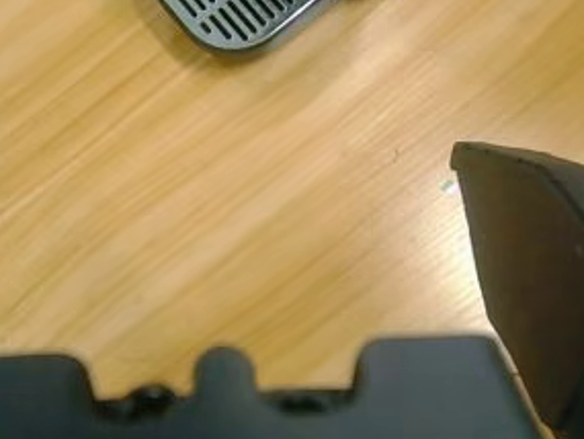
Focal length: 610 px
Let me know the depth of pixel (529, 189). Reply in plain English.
The estimated depth of pixel (529, 189) from the camera is 0.102 m.
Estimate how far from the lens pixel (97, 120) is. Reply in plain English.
In this image, the depth of pixel (97, 120) is roughly 0.328 m.
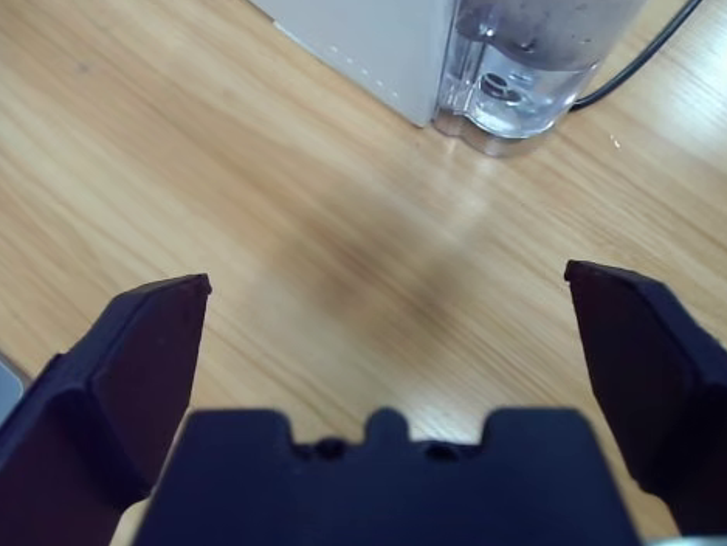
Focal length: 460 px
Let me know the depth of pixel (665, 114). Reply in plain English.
The estimated depth of pixel (665, 114) from the camera is 0.297 m.
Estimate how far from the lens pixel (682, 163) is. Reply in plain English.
In this image, the depth of pixel (682, 163) is roughly 0.289 m.
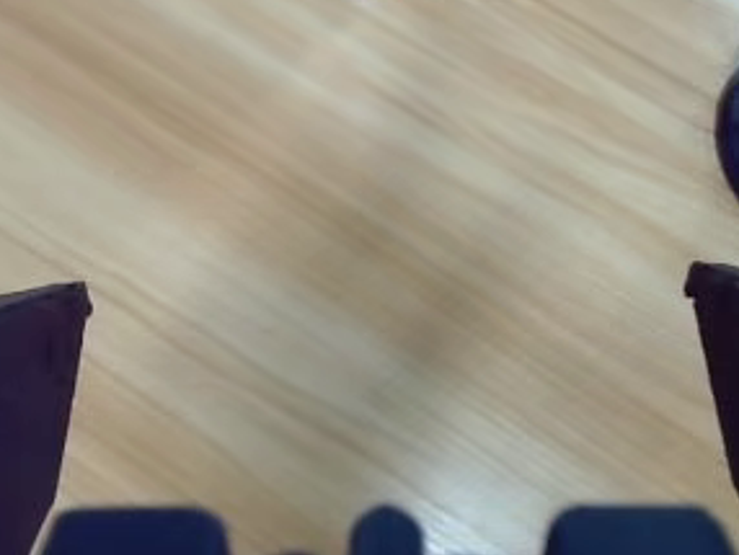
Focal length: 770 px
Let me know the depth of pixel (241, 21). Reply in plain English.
The estimated depth of pixel (241, 21) from the camera is 0.375 m.
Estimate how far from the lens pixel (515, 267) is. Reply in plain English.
In this image, the depth of pixel (515, 267) is roughly 0.347 m.
